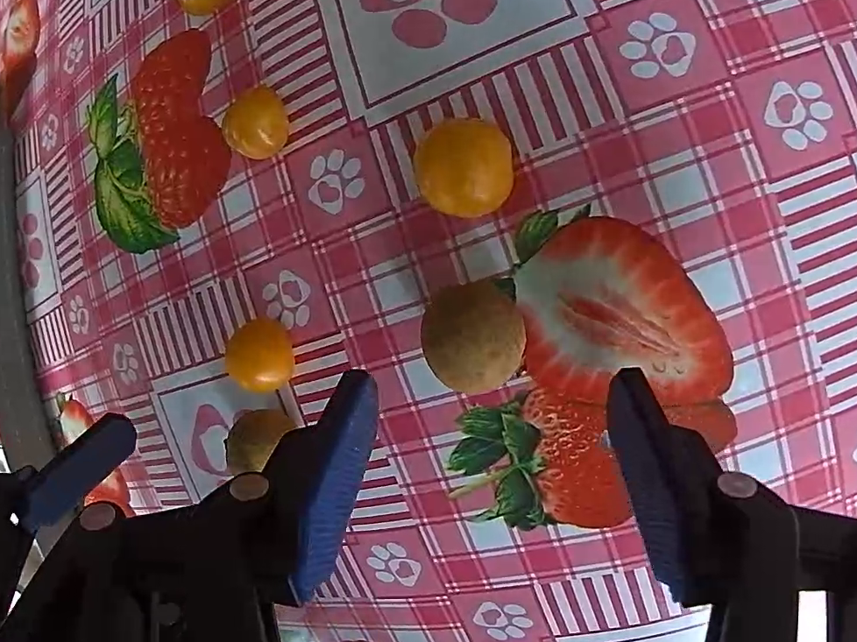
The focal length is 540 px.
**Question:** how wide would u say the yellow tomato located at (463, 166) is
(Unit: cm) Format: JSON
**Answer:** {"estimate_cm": 2.5}

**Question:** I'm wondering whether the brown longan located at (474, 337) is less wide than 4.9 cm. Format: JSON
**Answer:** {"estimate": true}

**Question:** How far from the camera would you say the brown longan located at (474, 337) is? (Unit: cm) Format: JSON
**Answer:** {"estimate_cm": 12.4}

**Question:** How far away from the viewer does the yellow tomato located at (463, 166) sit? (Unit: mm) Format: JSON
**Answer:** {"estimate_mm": 124}

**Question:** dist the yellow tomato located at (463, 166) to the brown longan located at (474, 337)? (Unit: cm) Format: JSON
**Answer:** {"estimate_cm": 4.0}

